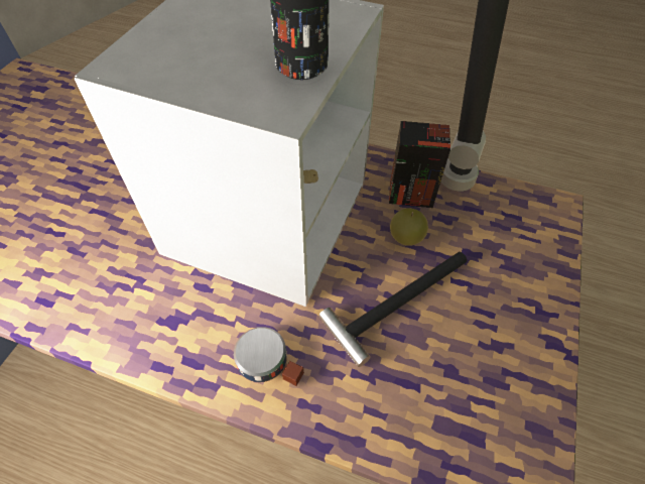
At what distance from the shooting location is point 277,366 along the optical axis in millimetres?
736

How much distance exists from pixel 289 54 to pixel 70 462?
54.52 inches

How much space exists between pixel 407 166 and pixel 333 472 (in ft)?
3.116

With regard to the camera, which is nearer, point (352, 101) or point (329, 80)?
point (329, 80)

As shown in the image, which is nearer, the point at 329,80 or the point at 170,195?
the point at 329,80

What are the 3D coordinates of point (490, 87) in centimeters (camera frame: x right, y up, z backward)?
(29.9, 27.5, -82.7)

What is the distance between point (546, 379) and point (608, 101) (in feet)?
7.179

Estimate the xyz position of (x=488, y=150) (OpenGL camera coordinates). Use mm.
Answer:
(774, 426, -2168)

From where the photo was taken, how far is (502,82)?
248.4 centimetres

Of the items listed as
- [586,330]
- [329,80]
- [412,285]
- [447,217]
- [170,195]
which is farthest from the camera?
[586,330]

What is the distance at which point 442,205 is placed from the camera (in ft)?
3.218

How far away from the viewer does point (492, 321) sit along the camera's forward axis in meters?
0.822

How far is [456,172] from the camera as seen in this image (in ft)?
3.230

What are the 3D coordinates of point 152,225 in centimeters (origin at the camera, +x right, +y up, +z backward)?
(-30.0, 2.9, -82.0)

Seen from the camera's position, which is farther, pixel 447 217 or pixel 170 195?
pixel 447 217

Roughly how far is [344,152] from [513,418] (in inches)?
19.81

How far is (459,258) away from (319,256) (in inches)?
10.29

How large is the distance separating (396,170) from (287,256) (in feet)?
1.019

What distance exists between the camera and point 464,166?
0.951 m

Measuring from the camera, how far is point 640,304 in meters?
1.693

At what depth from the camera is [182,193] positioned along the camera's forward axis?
27.55 inches

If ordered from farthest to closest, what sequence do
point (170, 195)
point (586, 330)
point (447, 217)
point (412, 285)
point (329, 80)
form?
point (586, 330) → point (447, 217) → point (412, 285) → point (170, 195) → point (329, 80)

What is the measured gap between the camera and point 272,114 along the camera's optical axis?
1.801 feet
